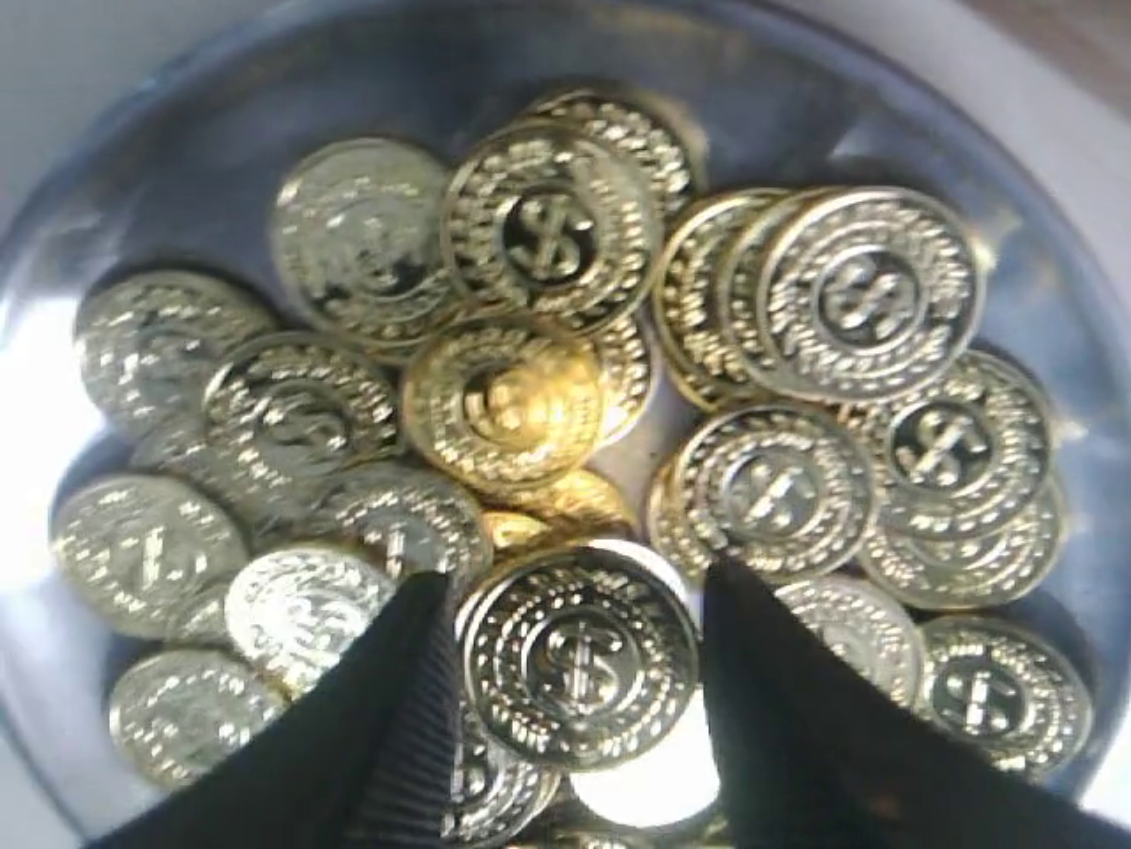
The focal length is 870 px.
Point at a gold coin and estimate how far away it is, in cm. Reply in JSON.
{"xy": [504, 398], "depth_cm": 14.5}
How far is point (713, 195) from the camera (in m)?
0.135
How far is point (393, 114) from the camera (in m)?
0.132
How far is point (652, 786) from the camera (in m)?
0.163
